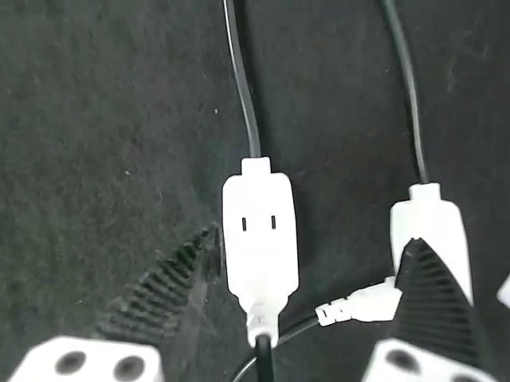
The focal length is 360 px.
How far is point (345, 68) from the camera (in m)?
0.154
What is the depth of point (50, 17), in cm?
15.4
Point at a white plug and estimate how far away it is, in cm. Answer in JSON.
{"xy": [259, 215], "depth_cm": 13.6}
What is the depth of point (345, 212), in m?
0.164
